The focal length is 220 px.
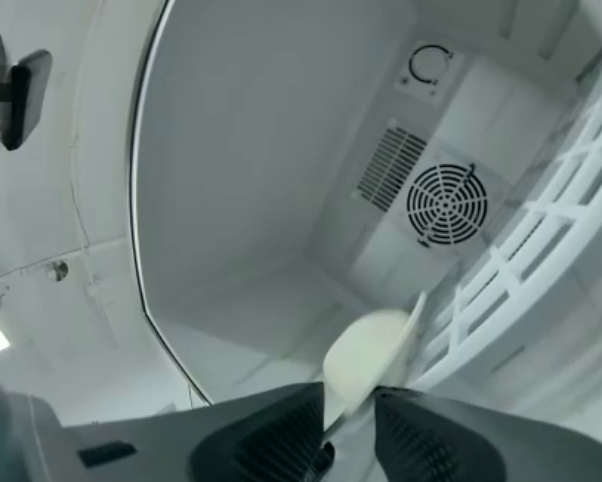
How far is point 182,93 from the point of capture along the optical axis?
0.12 metres

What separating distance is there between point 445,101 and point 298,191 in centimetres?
18.1

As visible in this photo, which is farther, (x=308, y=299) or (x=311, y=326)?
(x=308, y=299)

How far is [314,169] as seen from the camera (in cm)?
24.3

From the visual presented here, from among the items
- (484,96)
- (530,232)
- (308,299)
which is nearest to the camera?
(530,232)

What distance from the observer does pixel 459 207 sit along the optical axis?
18.5cm

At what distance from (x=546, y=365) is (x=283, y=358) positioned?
304 mm

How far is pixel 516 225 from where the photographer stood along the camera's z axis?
0.301ft

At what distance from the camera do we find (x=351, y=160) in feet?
0.85

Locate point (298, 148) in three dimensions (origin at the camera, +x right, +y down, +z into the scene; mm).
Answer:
(-4, -87, 209)

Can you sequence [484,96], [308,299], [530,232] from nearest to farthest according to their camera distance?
[530,232], [484,96], [308,299]

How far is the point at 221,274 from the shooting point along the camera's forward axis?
0.23 meters

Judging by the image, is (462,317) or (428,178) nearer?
(462,317)

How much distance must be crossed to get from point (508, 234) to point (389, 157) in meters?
0.16

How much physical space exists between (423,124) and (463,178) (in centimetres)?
7.0

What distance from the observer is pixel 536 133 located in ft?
0.43

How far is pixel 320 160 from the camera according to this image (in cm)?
24.1

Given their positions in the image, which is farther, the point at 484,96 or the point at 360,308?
the point at 360,308

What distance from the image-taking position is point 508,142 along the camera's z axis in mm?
149

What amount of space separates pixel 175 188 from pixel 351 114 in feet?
0.60

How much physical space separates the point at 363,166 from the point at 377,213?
0.191 ft

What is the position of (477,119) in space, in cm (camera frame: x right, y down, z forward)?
(16.1, -12.6, 16.4)

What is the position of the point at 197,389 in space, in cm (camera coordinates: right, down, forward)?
(-9.3, 12.1, 16.1)
